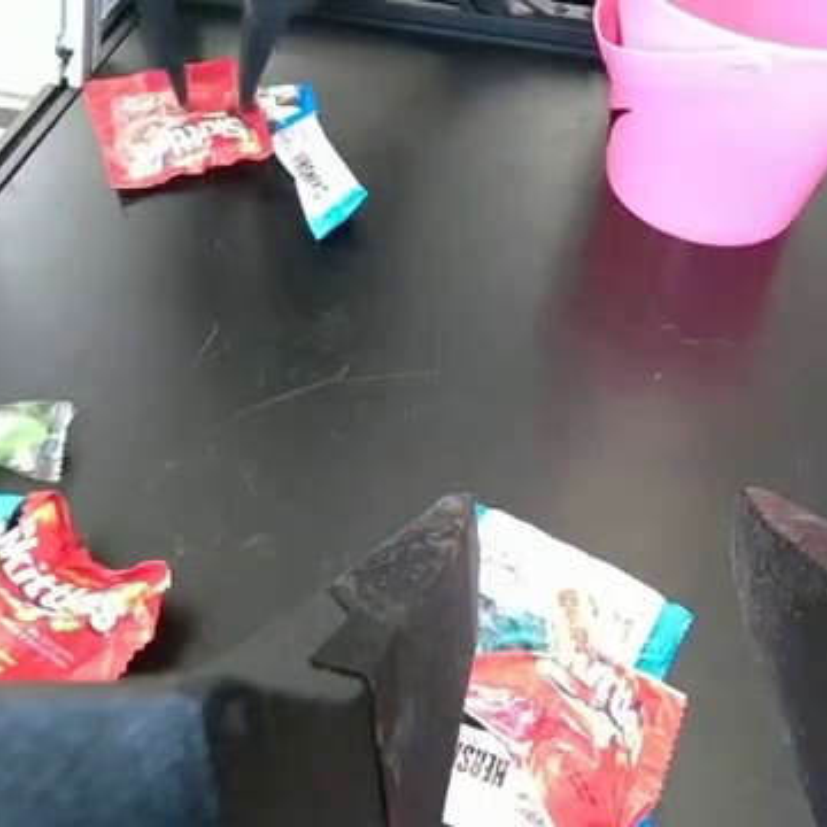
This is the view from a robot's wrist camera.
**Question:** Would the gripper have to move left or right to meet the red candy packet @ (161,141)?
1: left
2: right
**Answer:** 1

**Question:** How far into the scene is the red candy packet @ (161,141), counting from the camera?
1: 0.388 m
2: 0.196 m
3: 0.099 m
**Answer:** 1

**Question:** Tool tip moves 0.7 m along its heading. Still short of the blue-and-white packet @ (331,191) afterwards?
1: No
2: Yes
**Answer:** 1

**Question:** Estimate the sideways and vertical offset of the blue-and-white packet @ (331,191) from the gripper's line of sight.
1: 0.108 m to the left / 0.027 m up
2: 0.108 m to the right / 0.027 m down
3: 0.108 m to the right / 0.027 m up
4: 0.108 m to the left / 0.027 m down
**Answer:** 1

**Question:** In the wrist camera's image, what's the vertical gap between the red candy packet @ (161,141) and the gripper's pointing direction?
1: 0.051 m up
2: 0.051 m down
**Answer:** 1

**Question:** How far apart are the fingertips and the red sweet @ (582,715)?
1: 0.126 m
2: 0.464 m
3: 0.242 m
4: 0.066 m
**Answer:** 1

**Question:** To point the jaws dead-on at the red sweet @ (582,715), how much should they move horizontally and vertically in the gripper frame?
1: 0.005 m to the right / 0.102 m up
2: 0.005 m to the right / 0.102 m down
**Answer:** 2

